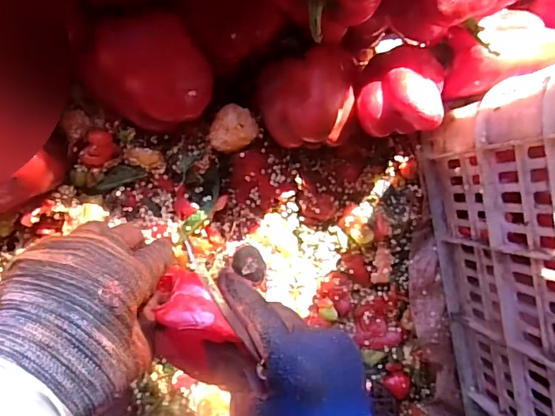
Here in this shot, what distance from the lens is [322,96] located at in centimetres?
38.3

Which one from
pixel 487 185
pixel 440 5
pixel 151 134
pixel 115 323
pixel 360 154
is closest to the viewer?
pixel 115 323

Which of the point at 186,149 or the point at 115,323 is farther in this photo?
the point at 186,149

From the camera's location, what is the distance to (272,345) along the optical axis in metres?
0.243

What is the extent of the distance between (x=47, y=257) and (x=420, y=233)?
1.171 ft

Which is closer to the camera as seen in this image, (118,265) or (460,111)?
(118,265)

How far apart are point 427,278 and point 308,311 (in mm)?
127

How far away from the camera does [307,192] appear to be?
0.448 metres

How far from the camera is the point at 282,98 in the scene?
402mm

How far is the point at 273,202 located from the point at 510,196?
206 mm

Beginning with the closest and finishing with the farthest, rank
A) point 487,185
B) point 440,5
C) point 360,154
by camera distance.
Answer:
point 440,5 → point 487,185 → point 360,154

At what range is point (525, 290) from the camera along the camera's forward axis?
0.371 m

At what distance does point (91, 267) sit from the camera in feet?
0.793

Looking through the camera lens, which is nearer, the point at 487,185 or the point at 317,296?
the point at 487,185

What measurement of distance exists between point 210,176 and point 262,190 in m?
0.052

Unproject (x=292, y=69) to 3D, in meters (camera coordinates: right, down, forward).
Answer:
(0.013, -0.117, 0.394)

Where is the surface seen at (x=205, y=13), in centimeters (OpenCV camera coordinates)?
(-5.9, -16.0, 38.2)

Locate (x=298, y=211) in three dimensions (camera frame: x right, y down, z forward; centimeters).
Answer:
(2.0, 0.3, 45.4)

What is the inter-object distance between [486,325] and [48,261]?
0.370 m

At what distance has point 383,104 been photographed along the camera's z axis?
0.379 meters

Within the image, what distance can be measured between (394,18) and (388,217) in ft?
0.622

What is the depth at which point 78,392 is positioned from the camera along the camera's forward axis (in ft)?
0.757

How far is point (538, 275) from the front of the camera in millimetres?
344
